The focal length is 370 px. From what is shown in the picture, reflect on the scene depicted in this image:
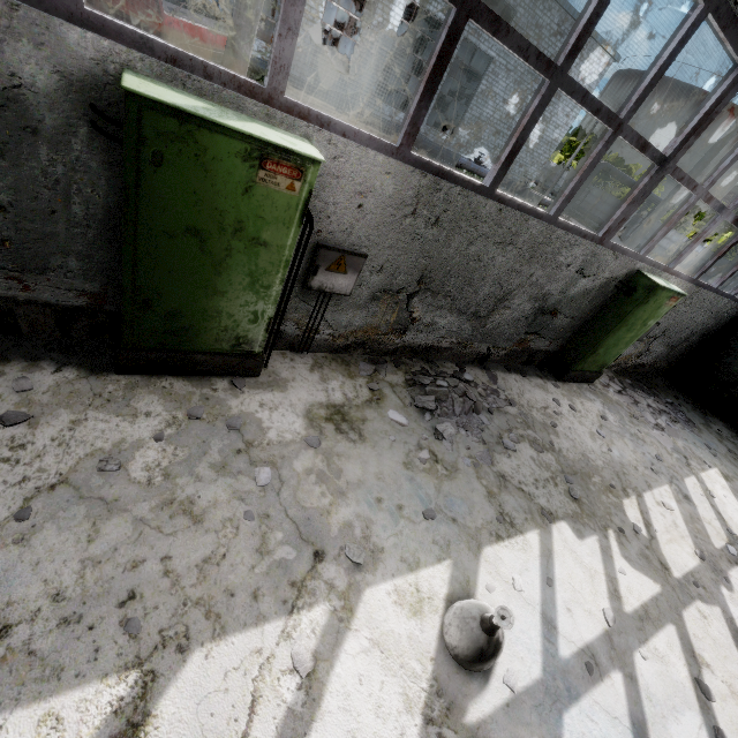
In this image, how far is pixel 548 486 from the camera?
5168 mm

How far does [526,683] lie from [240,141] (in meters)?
4.89

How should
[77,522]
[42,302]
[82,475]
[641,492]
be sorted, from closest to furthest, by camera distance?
[77,522] < [82,475] < [42,302] < [641,492]

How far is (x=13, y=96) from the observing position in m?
2.42

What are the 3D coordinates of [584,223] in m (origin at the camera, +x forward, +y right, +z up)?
(43.34, 25.26, 17.13)

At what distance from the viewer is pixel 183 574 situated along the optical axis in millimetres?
2691

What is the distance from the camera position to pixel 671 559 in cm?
511

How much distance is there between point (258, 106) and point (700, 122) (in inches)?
223

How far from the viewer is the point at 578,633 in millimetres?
3674

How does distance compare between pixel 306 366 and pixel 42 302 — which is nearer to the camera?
pixel 42 302

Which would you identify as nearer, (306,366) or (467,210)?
(467,210)

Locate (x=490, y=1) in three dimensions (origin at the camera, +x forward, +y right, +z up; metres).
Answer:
(26.64, 8.78, 26.52)

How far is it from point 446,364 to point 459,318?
940 millimetres

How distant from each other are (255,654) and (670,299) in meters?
8.61

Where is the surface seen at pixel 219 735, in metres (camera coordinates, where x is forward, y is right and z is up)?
(2.19, -0.89, -2.18)

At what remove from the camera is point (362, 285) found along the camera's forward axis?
464 centimetres

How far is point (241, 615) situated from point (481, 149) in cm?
3479

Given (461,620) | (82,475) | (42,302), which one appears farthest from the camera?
(42,302)

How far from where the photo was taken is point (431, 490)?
4.23 m

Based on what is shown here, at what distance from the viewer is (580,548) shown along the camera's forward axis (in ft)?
14.9

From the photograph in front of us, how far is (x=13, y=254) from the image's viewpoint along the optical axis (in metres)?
3.04

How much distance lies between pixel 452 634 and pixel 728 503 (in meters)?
7.32

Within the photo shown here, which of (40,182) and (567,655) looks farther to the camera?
(567,655)
